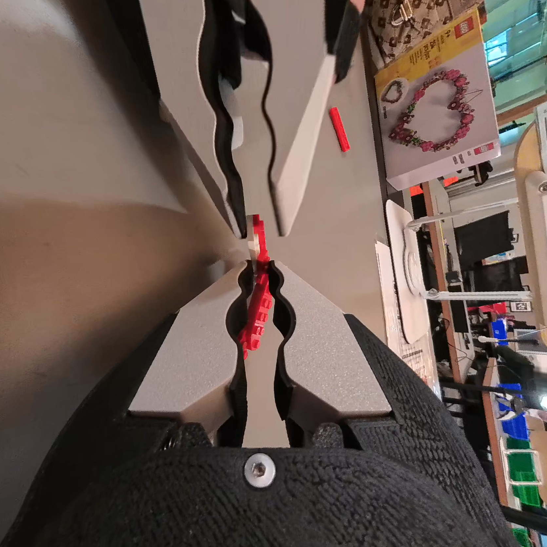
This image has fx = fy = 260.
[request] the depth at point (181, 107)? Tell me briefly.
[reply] About 105 mm from the camera.
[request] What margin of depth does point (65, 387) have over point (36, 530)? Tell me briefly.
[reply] 49 mm, approximately.
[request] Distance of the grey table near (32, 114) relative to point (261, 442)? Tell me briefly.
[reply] Straight line: 193 mm.
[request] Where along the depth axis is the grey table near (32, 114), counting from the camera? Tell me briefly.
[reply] Approximately 99 mm.
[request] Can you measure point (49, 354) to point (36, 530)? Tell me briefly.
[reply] About 64 mm.
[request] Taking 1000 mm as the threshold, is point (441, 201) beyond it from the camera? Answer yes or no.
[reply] yes
